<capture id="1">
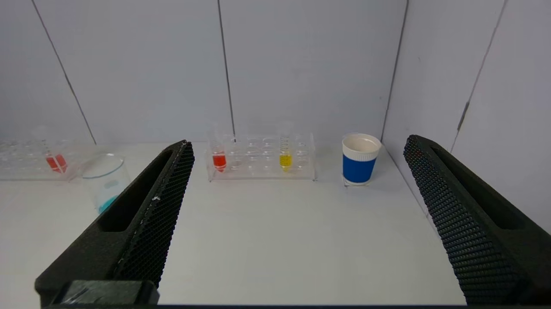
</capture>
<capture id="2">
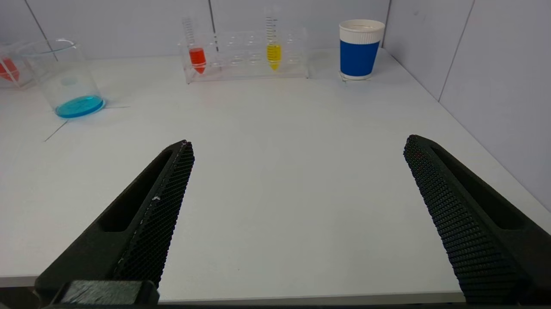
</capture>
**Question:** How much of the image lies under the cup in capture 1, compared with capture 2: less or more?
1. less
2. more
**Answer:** 1. less

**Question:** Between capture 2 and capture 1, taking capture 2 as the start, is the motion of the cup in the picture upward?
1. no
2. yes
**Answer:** 1. no

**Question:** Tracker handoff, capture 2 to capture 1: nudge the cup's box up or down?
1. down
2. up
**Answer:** 1. down

